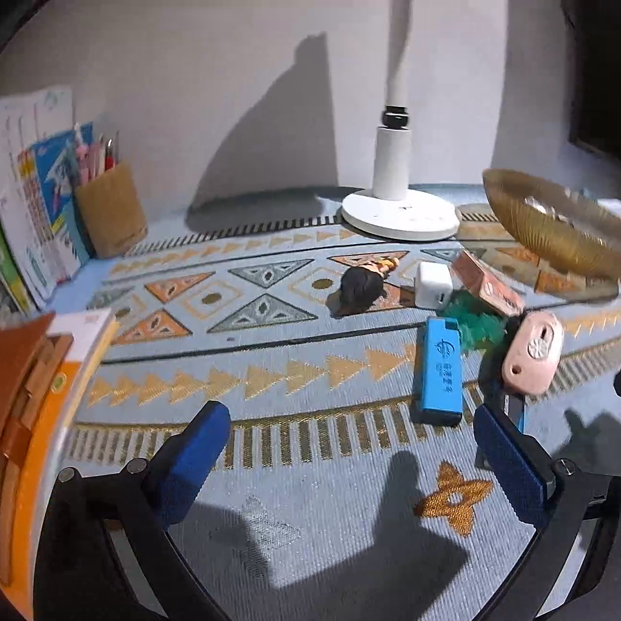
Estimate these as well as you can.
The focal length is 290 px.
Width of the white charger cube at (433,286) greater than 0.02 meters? Yes
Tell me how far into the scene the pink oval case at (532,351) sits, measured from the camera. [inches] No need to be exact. About 6 inches
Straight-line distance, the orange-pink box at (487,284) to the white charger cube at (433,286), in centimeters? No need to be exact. About 4 centimeters
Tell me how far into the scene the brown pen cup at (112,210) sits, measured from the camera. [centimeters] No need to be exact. About 28 centimeters
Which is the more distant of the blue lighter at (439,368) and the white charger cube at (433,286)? The white charger cube
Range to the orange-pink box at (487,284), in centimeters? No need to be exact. About 19 centimeters
